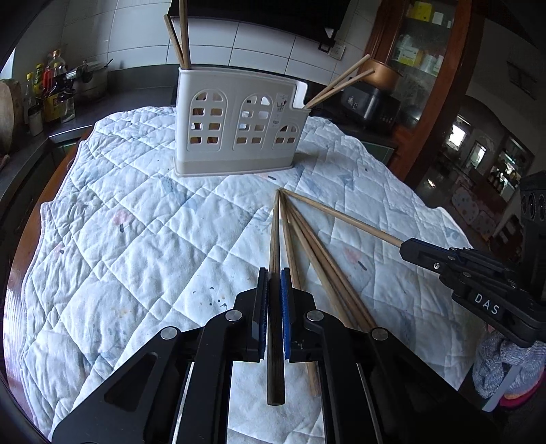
1. The white holder at pixel <235, 133> from the quilted cloth at pixel <137, 239>, distance? No need to be exact. Reply in plain English.
From the white holder at pixel <235, 133> to the quilted cloth at pixel <137, 239> it is 174 mm.
2. Which has more distance from the camera: the white holder at pixel <235, 133> or the quilted cloth at pixel <137, 239>? Reply in plain English.
Measured from the camera, the farther of the quilted cloth at pixel <137, 239> and the white holder at pixel <235, 133> is the white holder.
3. In three-dimensional space, how far apart are the surface at <124, 71> and the surface at <370, 187>? No need to be exact. Reply in plain English.
A straight line from the surface at <124, 71> to the surface at <370, 187> would be 1128 mm long.
4. Nearer to camera: the surface at <268, 120>, or the surface at <370, 187>? Reply in plain English.
Between the surface at <268, 120> and the surface at <370, 187>, the one that comes first in depth is the surface at <268, 120>.
5. How far is it from the surface at <129, 352> over to the surface at <342, 210>? No need to be exact. Reply in plain English.
From the surface at <129, 352> to the surface at <342, 210> it is 305 mm.
6. How far is the surface at <124, 71> from where the picture was taken? No need to be exact. Reply in plain English.
The distance between the lens and the surface at <124, 71> is 605 mm.
